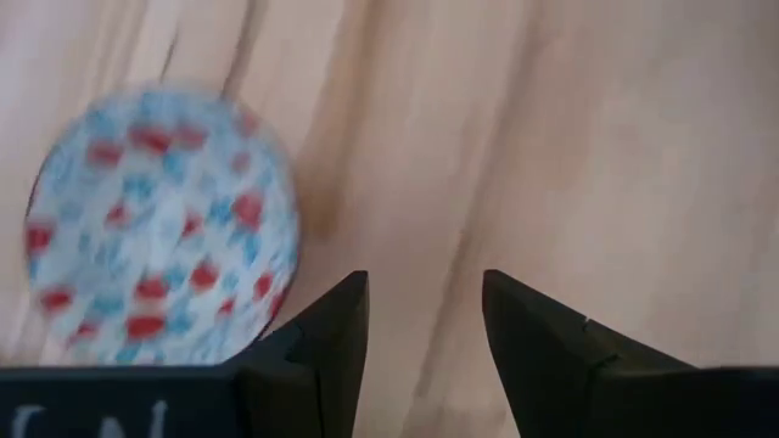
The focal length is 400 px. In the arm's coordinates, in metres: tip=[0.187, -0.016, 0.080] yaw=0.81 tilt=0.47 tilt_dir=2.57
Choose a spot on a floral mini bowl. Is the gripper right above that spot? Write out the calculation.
Floral mini bowl: at (163, 236)
Going straight down, the gripper lands at: (430, 281)
Offset right in the image: about -0.126 m
Offset up in the image: about 0.022 m
Image right, in the arm's axes = (cos(yaw), sin(yaw)) = (cos(0.81), sin(0.81)) = (0.689, 0.724)
Image up, in the arm's axes = (-sin(yaw), cos(yaw)) = (-0.724, 0.689)
Move = offset right * image right + offset up * image up = -0.126 * (0.689, 0.724) + 0.022 * (-0.724, 0.689) = (-0.103, -0.076) m
New position = tip + move = (0.187, -0.016) + (-0.103, -0.076) = (0.084, -0.092) m
Length of the move = sqrt((-0.103)^2 + (-0.076)^2) = 0.128 m
Lined up (within 0.02 m)? 0.128 >= 0.02, so no
